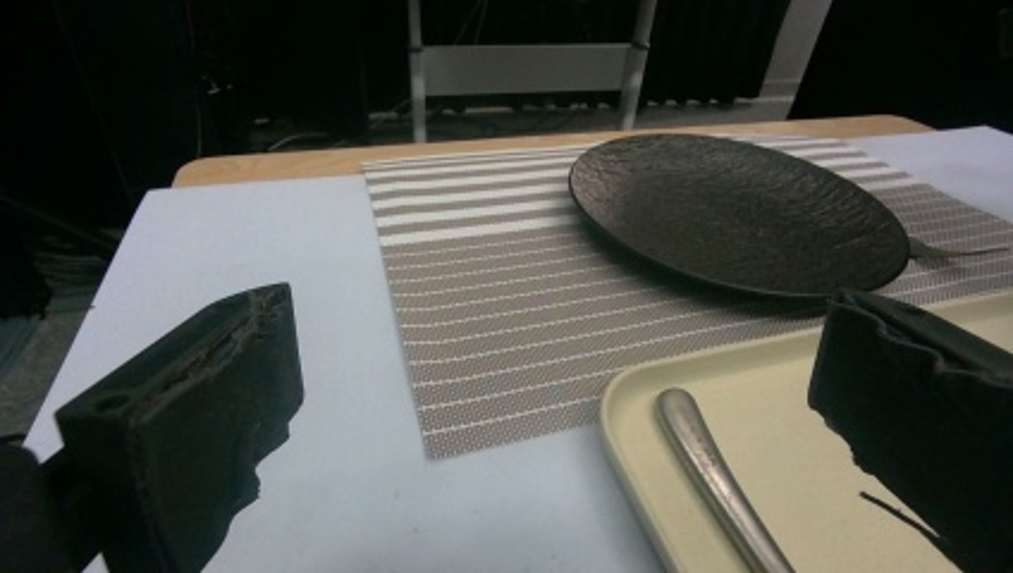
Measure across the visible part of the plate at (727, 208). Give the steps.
Real span ≈ 20.1 cm
Edge pixels: (570, 182), (905, 249)
Span in pixels = sqrt((905 - 570)^2 + (249 - 182)^2) = 342 px
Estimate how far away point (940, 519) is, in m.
0.07
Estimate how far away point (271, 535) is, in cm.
17.2
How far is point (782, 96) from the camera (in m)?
2.64
